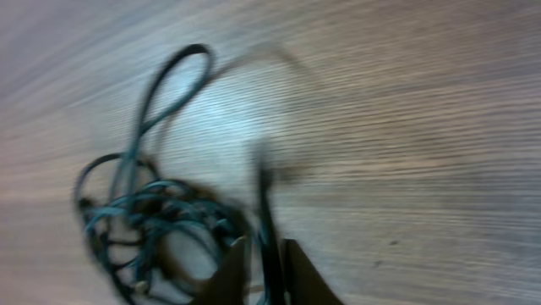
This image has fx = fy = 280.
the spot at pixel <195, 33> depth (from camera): 21.5 cm
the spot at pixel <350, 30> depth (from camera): 16.8 cm
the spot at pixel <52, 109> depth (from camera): 30.9 cm
